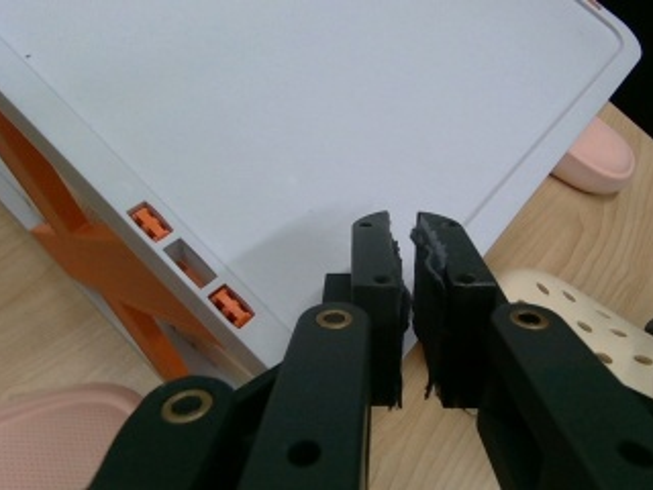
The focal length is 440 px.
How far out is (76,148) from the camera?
4.15 inches

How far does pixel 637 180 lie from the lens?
1.436ft

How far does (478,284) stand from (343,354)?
2.7 cm

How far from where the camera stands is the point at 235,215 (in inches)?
4.36

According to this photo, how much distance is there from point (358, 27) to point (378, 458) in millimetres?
223

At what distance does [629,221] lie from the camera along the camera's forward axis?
15.96 inches

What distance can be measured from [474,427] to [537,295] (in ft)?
0.307

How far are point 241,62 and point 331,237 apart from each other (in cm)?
6.2

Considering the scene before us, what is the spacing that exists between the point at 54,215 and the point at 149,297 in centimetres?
5.2

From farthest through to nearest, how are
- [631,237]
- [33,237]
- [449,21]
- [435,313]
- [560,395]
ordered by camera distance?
[631,237] → [33,237] → [449,21] → [435,313] → [560,395]

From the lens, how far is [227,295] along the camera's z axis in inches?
3.98

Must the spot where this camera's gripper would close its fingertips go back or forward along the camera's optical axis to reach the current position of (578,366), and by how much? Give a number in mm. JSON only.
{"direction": "back", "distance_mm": 52}

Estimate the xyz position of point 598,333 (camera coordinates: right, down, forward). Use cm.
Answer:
(16.1, 5.2, 24.9)

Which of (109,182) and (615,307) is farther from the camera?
(615,307)

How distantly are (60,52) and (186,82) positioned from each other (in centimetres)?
3.1

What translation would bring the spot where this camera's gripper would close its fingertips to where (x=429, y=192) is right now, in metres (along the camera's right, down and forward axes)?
(0.012, -0.017, 0.019)

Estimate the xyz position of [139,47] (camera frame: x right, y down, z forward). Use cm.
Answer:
(-5.1, -5.5, 12.6)

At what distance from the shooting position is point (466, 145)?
142 millimetres

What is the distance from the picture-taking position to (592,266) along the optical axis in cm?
36.6

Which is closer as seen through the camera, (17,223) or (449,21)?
(449,21)

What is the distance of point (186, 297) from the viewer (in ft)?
0.334

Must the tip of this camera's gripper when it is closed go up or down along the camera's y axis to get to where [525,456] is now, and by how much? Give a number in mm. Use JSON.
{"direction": "down", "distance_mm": 31}

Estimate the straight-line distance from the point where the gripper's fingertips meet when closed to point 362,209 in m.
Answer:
0.018

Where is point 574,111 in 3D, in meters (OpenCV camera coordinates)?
(0.097, -0.052, 0.165)

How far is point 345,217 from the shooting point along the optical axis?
0.391 ft

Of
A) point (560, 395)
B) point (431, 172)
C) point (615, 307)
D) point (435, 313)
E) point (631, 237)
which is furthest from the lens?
point (631, 237)

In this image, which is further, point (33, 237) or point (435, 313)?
point (33, 237)
